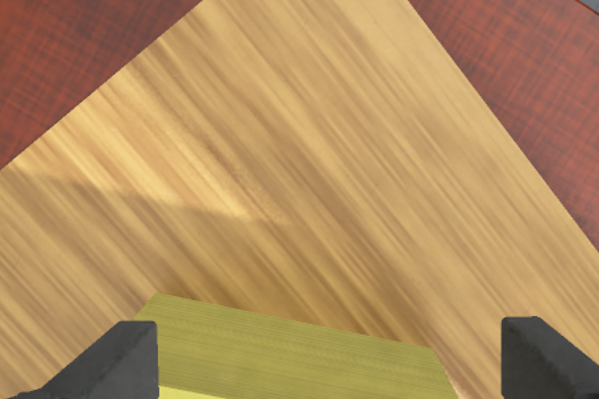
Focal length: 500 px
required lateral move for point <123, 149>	left
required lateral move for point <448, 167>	right
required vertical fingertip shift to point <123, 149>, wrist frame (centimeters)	4.6 up
